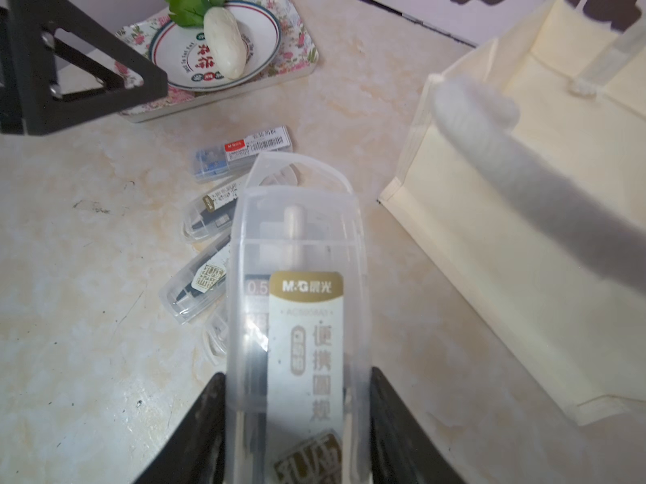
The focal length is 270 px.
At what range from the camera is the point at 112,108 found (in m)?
0.15

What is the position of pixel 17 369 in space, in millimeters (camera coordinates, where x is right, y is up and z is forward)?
(-284, -111, 229)

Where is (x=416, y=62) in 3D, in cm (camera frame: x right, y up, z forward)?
(13.3, 24.2, 39.8)

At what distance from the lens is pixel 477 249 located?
25.2cm

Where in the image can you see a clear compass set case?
(298, 251)

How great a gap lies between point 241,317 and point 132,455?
0.23m

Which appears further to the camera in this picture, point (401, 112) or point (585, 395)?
point (401, 112)

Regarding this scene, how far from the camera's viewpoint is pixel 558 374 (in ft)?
0.80

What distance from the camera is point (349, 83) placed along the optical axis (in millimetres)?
381

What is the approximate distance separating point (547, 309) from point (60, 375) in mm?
411

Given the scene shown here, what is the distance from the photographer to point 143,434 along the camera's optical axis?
8.48 inches

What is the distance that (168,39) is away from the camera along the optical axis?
392 millimetres

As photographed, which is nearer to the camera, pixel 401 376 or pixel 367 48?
pixel 401 376

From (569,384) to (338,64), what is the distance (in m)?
0.42

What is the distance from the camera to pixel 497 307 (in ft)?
0.86

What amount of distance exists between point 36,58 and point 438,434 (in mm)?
335

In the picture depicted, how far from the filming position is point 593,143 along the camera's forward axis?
0.21 metres
